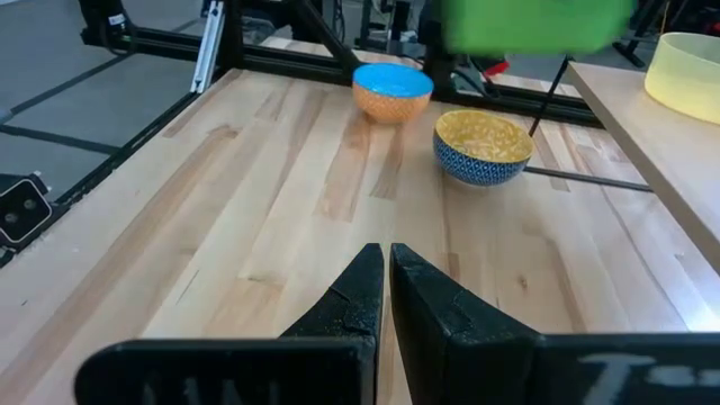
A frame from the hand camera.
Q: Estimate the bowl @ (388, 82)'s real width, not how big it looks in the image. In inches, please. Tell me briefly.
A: Close to 5 in.
